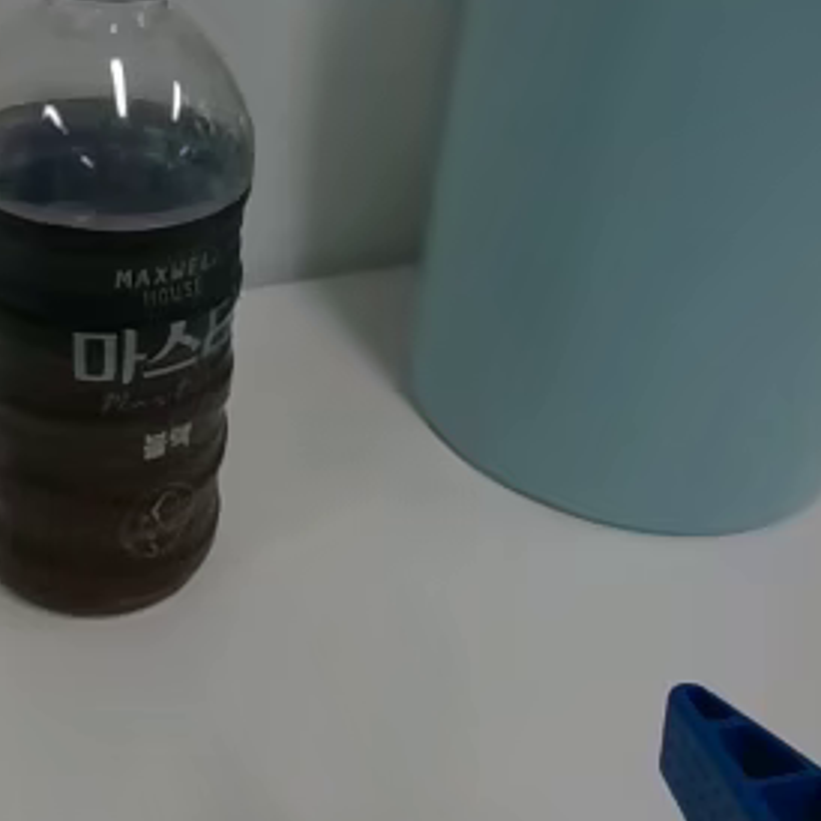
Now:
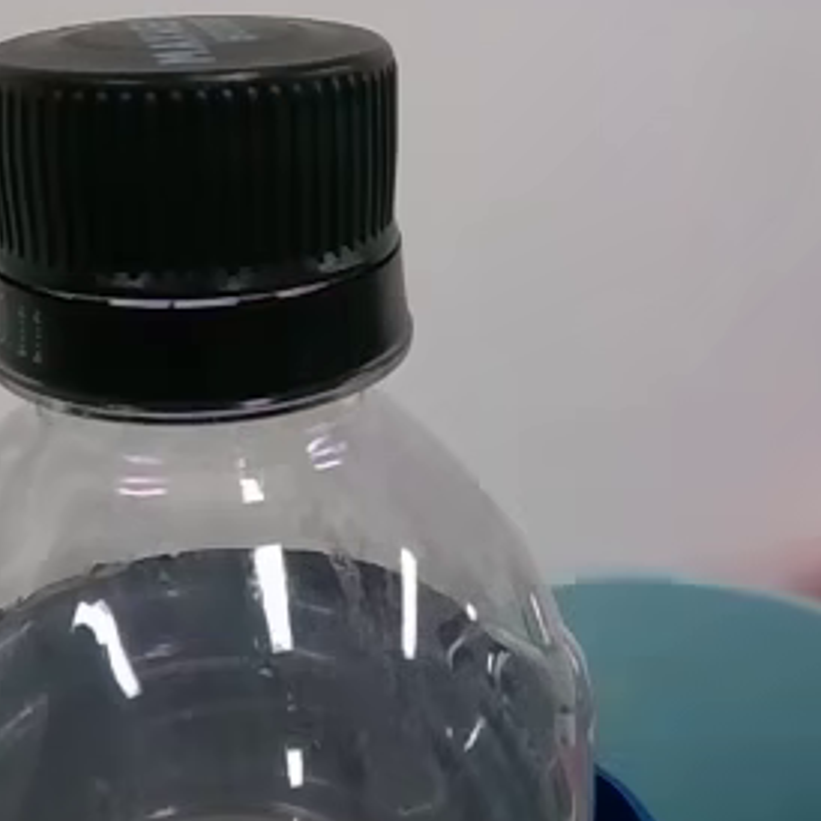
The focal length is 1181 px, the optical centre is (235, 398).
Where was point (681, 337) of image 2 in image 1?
out of view
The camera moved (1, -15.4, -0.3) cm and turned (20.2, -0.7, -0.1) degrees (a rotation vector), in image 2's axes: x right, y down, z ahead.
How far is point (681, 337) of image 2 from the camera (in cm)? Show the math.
Same point in image 1: out of view, so can't triangulate
Depth by eye ~ 41.7 cm
